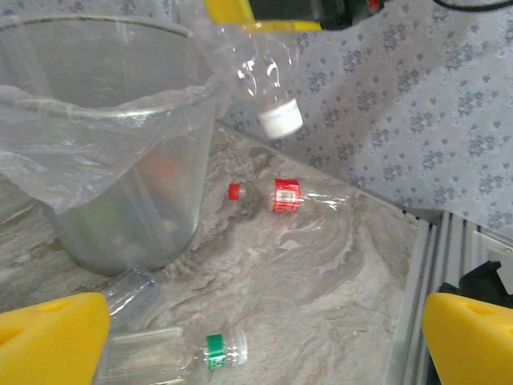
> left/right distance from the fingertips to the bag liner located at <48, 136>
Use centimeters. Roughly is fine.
18 centimeters left
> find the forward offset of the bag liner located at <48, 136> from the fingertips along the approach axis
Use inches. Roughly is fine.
About 7 inches
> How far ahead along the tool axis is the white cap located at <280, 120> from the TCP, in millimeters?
About 164 millimeters
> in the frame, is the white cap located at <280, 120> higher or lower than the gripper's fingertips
Higher
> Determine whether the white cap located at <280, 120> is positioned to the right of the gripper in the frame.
Yes
